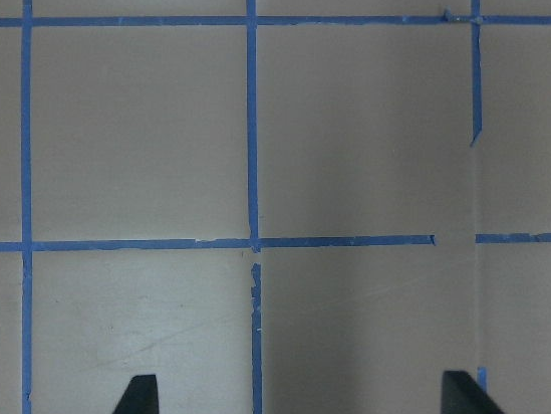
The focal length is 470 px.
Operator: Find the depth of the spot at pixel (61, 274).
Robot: roughly 481 millimeters
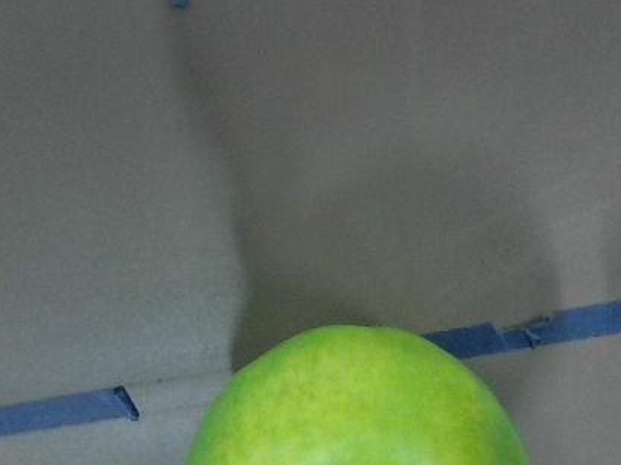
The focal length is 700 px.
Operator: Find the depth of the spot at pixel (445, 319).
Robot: roughly 185 millimeters
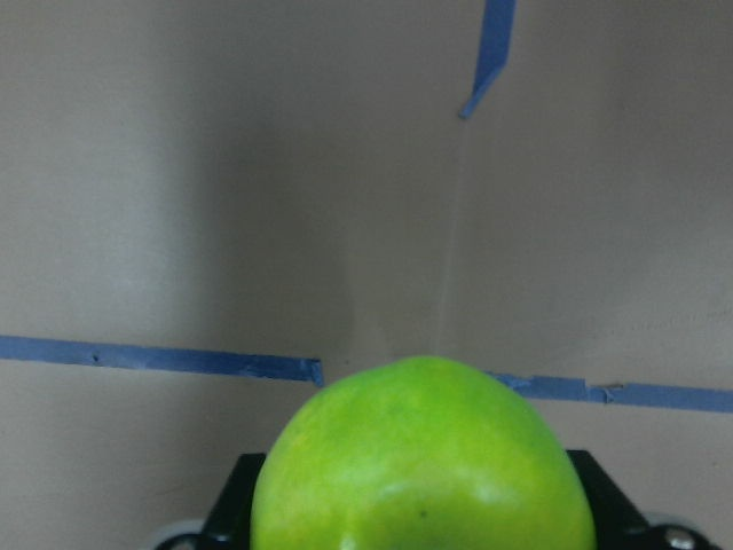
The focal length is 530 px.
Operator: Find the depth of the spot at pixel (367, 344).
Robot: roughly 203 millimeters
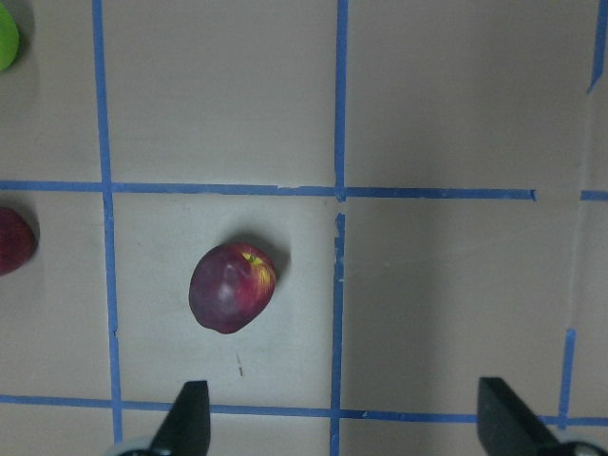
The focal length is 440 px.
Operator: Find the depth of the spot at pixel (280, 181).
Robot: roughly 446 millimeters
